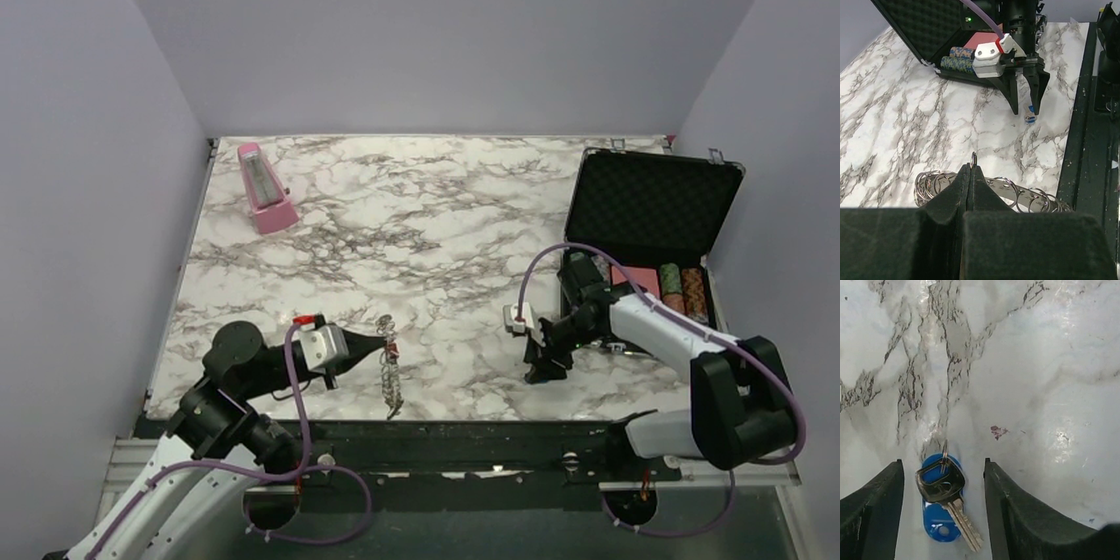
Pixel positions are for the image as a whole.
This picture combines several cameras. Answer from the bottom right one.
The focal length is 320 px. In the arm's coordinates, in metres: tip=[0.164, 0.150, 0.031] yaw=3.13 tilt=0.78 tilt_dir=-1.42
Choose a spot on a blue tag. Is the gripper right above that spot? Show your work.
Blue tag: pixel (936, 525)
Going straight down, the gripper lands at: (950, 460)
Offset right in the image ≈ -0.009 m
Offset up in the image ≈ -0.035 m
Image right, in the arm's axes = (cos(yaw), sin(yaw)) = (cos(3.13), sin(3.13)) = (-1.000, 0.012)
Image up, in the arm's axes = (-sin(yaw), cos(yaw)) = (-0.012, -1.000)
Move = offset right × image right + offset up × image up = -0.009 × (-1.000, 0.012) + (-0.035) × (-0.012, -1.000) = (0.009, 0.035) m
Target = tip + move = (0.164, 0.150) + (0.009, 0.035) = (0.173, 0.185) m
Length of the move = √(0.009² + 0.035²) = 0.036 m
Lined up (within 0.02 m)? 0.036 ≥ 0.02, so no
